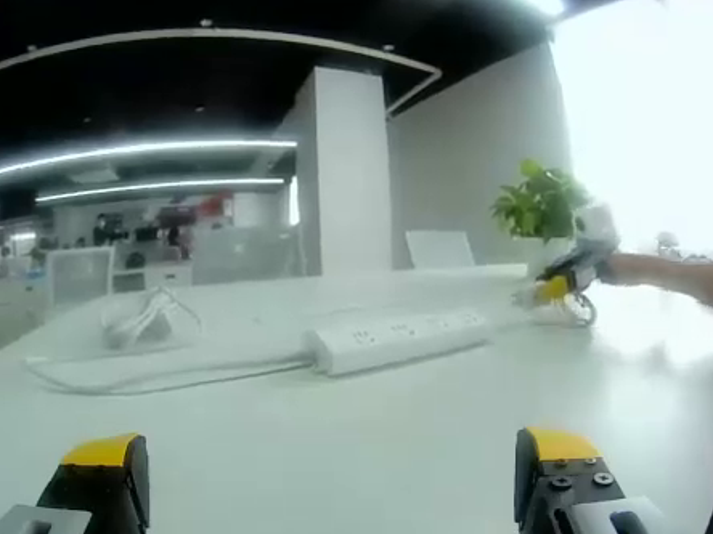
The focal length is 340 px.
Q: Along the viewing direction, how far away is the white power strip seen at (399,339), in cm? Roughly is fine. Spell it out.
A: thirty-two centimetres
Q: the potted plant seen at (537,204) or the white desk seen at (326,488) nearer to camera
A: the white desk
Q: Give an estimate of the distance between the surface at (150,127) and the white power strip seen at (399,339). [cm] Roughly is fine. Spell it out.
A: four hundred forty-six centimetres
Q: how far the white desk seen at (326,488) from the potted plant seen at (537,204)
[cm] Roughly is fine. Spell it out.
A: ninety-eight centimetres
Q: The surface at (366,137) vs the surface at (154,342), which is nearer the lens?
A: the surface at (154,342)
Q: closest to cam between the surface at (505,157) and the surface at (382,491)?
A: the surface at (382,491)
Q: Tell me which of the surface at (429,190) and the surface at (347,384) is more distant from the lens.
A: the surface at (429,190)
